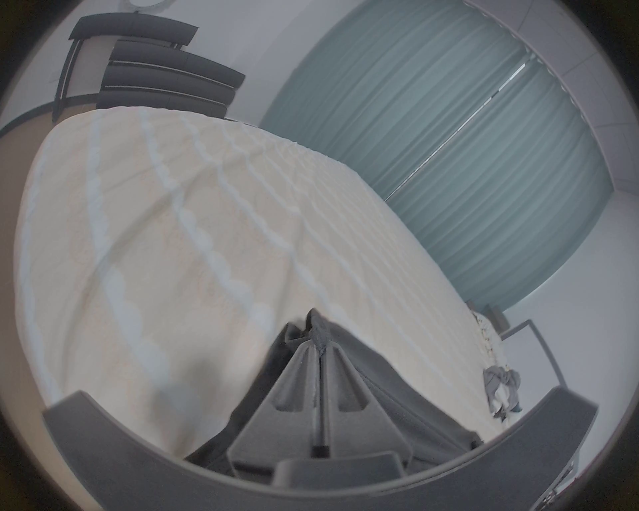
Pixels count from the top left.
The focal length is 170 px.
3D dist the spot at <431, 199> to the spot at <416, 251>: 79.6 centimeters
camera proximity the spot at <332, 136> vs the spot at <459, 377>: the spot at <459, 377>
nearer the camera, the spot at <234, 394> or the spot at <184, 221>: the spot at <234, 394>
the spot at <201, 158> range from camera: 18.1 centimeters
